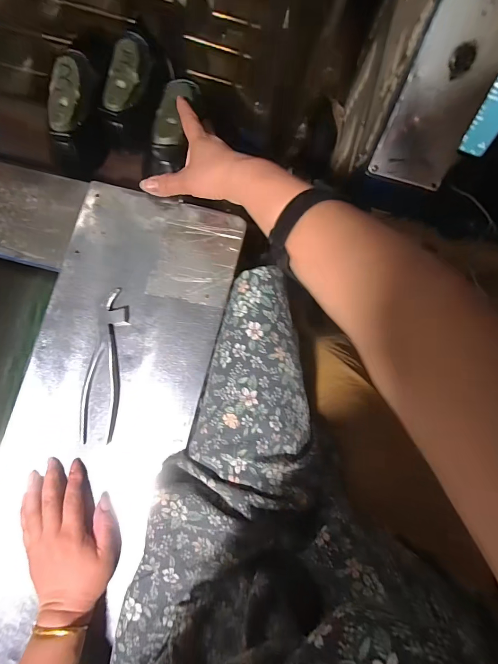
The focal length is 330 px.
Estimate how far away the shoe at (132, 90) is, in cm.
49.4
